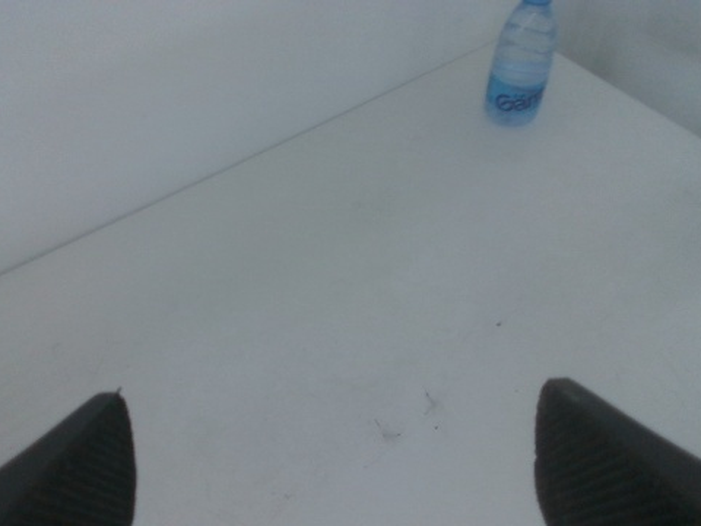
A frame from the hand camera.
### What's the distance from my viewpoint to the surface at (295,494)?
20.5 inches

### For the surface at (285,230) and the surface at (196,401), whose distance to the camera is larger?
the surface at (285,230)

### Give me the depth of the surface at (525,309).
24.6 inches

